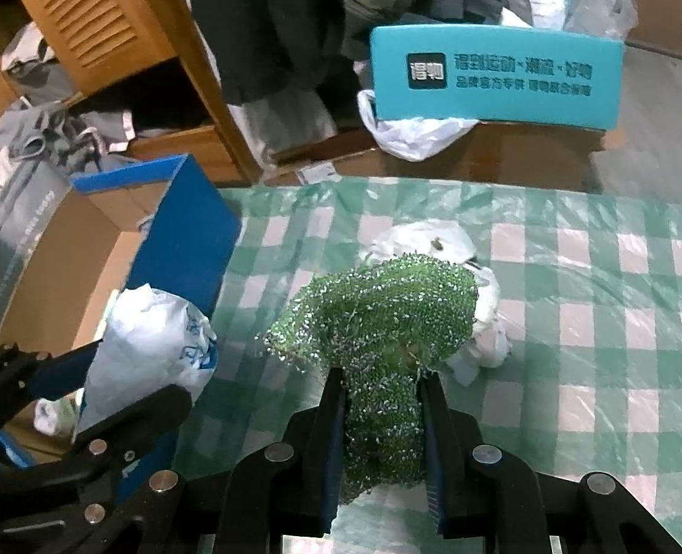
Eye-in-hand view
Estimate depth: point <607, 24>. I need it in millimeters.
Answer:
around 340 millimeters
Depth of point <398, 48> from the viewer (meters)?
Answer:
around 0.427 meters
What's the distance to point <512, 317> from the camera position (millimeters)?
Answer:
around 278 millimeters
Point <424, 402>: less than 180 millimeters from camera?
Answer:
yes
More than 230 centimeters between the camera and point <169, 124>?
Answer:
no
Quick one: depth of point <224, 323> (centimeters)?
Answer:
around 34.9 centimeters
